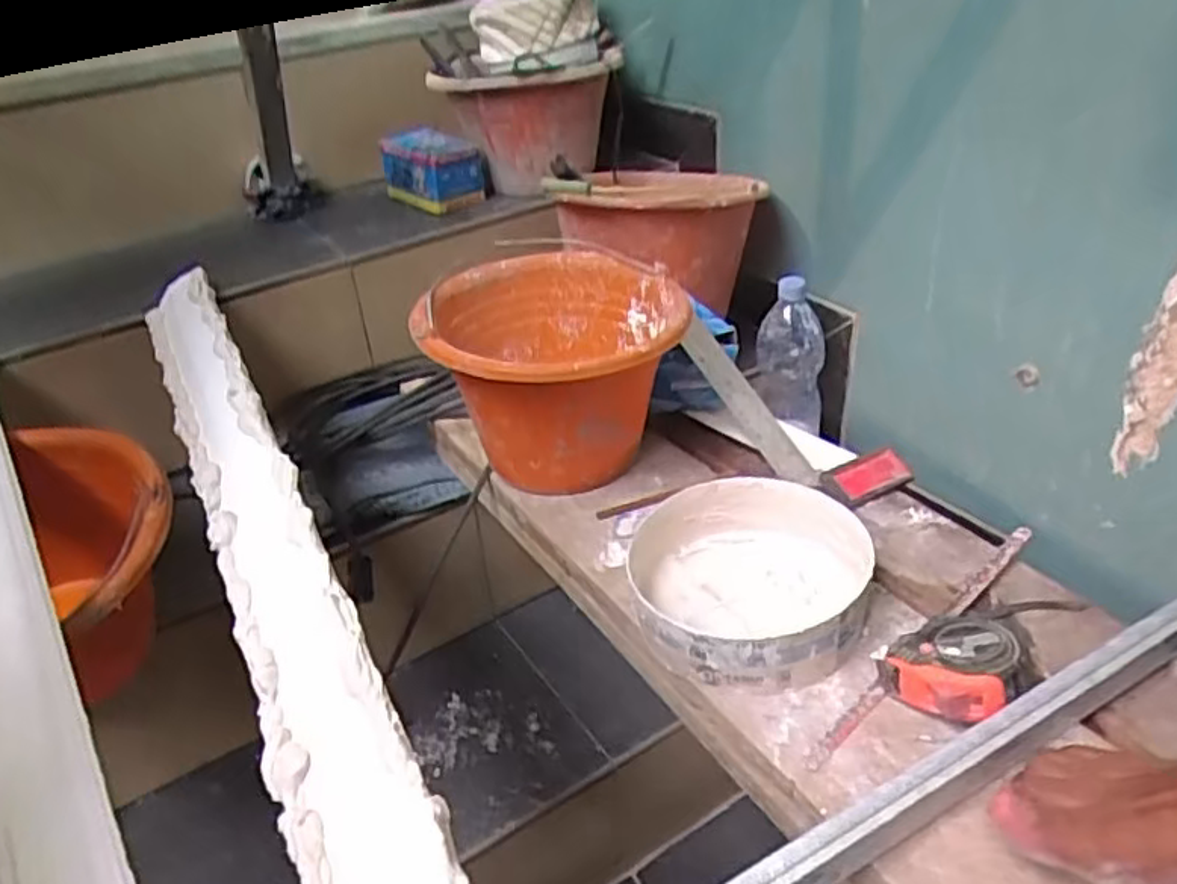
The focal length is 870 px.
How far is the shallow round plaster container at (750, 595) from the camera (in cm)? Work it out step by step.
Opposite edges: (625, 572), (874, 572)
Real span ≈ 19.2 cm
Apparent span = 874 - 625 = 249 px
Distance = focal length × real span / apparent span = 870 × 19.2 / 249 = 67.1 cm
